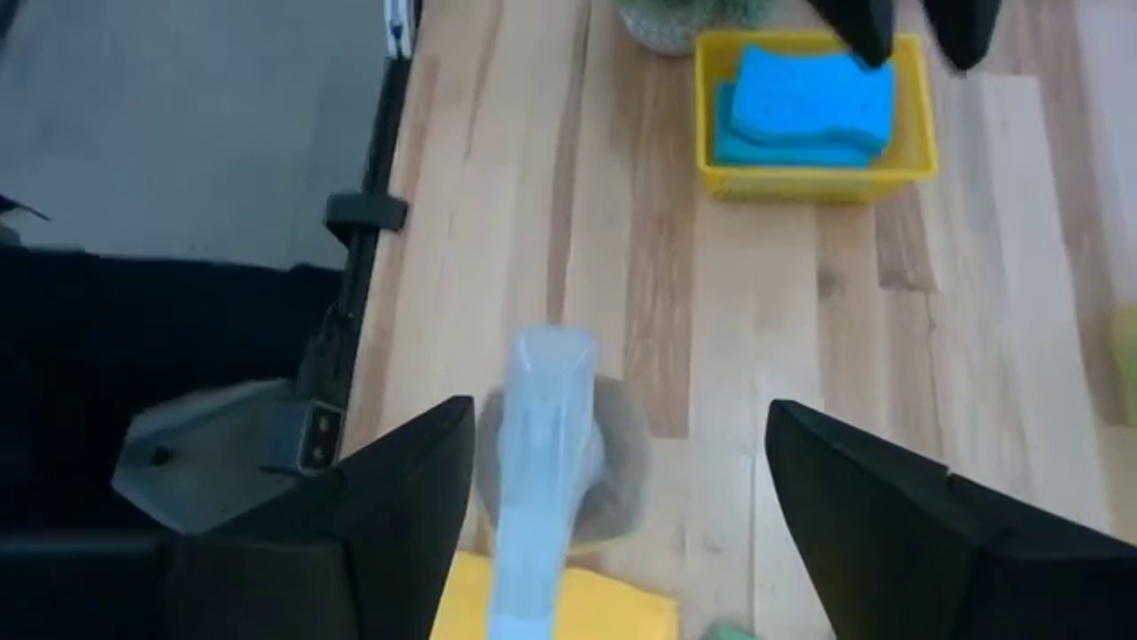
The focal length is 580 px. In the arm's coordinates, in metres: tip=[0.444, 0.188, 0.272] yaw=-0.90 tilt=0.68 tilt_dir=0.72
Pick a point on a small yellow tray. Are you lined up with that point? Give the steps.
Small yellow tray: at (816, 178)
Spot straight below the gripper: (606, 488)
Error right in the picture ≈ 0.141 m
Error up in the picture ≈ 0.192 m
Picture right, in the arm's axes = (cos(yaw), sin(yaw)) = (cos(-0.90), sin(-0.90)) = (0.622, -0.783)
Picture up, in the arm's axes = (-sin(yaw), cos(yaw)) = (0.783, 0.622)
Move = error right · picture right + error up · picture up = 0.141 · (0.622, -0.783) + 0.192 · (0.783, 0.622) = (0.238, 0.009) m
New position = tip + move = (0.444, 0.188) + (0.238, 0.009) = (0.682, 0.197) m
Distance to move = √(0.238² + 0.009²) = 0.238 m
Lined up (within 0.02 m)? 0.238 ≥ 0.02, so no
